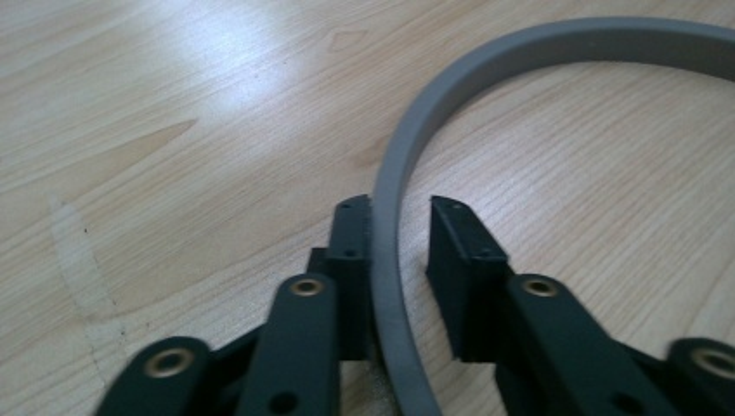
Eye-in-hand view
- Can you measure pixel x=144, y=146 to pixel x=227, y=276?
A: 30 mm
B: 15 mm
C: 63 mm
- C
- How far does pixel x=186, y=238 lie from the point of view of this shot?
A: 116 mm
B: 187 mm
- A
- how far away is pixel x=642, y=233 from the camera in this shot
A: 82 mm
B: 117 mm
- B
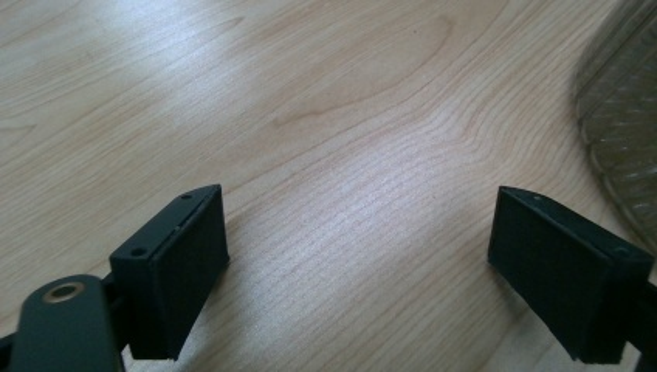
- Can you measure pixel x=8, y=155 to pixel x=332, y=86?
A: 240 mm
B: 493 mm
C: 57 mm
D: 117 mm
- D
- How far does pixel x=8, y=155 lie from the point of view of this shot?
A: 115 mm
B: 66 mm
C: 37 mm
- A
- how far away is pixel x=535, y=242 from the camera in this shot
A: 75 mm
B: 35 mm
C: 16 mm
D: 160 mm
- A
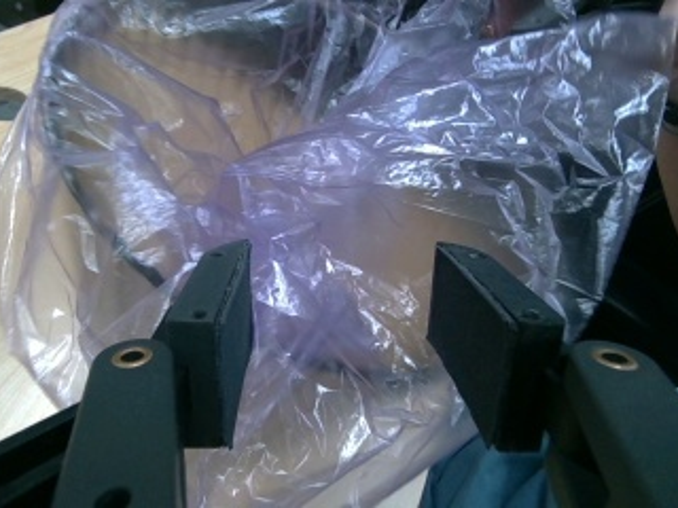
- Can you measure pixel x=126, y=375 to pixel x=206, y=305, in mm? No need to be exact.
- 18 mm
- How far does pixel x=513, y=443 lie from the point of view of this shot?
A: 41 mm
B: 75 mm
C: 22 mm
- B
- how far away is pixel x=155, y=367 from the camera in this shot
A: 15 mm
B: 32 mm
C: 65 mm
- C
